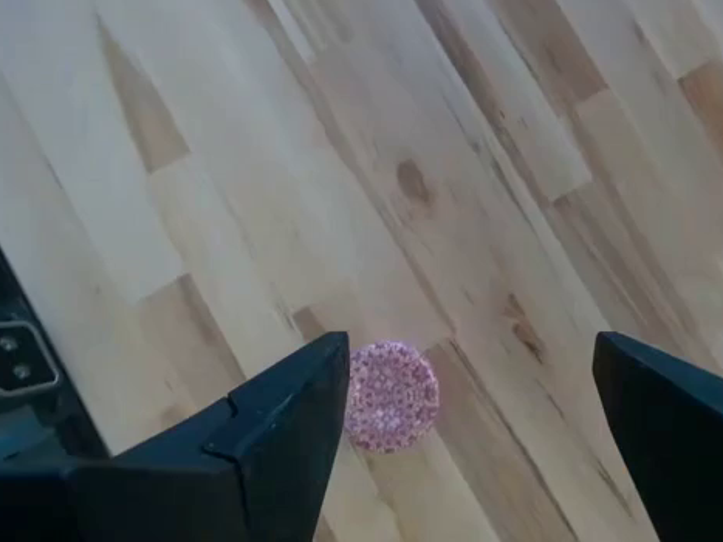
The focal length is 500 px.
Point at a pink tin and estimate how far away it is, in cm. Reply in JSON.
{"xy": [390, 395], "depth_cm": 28.0}
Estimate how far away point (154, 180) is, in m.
0.32
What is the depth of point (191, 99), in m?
0.33
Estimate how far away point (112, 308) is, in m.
0.32
